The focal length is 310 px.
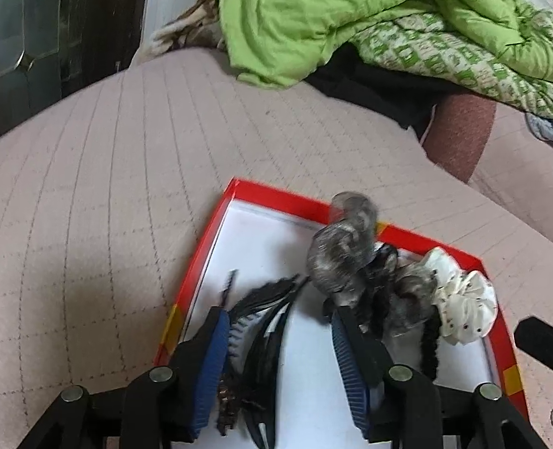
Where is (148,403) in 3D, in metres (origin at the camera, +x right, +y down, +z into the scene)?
(-0.033, 0.045, 0.064)

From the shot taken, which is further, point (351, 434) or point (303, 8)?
point (303, 8)

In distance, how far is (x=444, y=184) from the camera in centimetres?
45.0

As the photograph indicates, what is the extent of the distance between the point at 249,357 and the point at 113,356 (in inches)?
3.20

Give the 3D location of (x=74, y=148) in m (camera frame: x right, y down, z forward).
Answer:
(-0.219, -0.084, 0.276)

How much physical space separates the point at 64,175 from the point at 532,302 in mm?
568

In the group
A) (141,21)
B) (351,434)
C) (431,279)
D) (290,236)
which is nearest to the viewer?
(351,434)

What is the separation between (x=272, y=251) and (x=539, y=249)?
0.523 metres

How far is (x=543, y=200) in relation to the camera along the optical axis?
468 mm

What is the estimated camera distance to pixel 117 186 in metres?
0.251

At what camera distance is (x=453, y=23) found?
1.438ft

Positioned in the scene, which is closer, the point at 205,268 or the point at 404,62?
the point at 205,268

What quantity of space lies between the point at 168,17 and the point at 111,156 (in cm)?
83.1

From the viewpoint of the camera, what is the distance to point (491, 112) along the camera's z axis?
0.457 meters

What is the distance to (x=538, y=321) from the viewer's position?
0.355 feet

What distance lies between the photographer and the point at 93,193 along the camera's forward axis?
238mm

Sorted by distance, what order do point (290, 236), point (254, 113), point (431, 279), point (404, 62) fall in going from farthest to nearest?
point (404, 62)
point (254, 113)
point (290, 236)
point (431, 279)

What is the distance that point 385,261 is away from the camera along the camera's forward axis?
0.195 meters

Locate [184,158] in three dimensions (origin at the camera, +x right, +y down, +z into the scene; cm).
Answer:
(-9.5, -6.9, 30.4)

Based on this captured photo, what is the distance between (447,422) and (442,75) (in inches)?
22.91

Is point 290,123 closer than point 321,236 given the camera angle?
No

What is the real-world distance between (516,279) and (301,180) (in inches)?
12.67

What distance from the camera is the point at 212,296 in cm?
19.4
